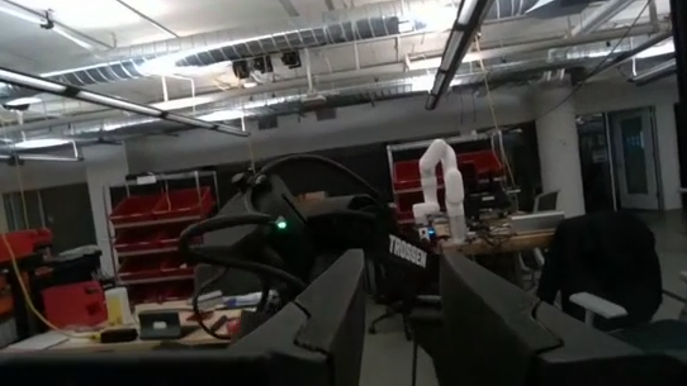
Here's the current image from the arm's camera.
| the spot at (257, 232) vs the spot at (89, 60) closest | the spot at (257, 232) |
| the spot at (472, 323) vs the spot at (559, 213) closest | the spot at (472, 323) |
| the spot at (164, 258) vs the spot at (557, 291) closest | the spot at (557, 291) |
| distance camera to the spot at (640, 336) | 1.8 meters |
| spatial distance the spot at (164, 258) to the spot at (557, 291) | 4.0 meters |
